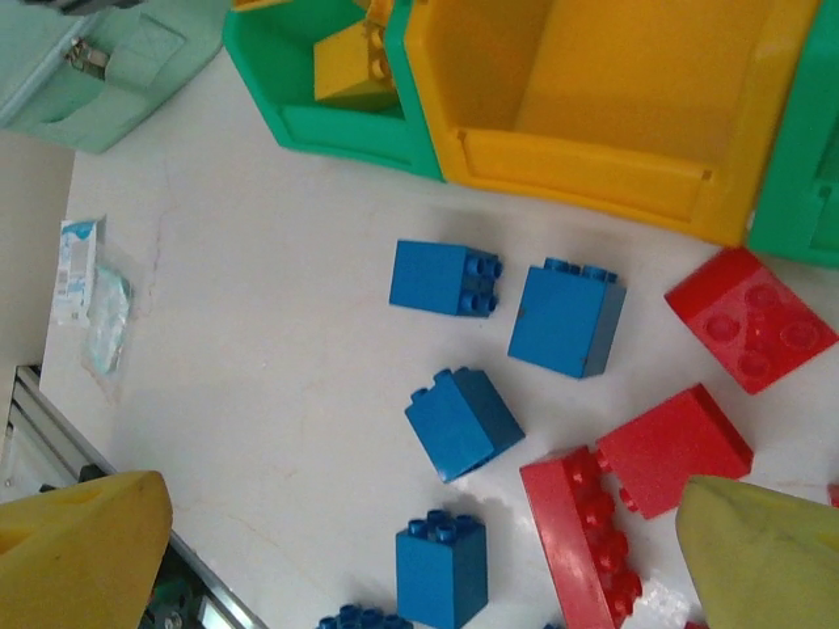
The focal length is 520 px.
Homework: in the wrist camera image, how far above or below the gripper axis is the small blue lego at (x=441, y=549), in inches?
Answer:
Down by 4.8 inches.
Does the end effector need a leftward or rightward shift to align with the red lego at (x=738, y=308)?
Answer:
Right.
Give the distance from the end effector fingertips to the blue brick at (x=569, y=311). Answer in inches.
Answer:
4.8 inches.
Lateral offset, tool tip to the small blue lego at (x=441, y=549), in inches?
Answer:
Right by 0.3 inches.
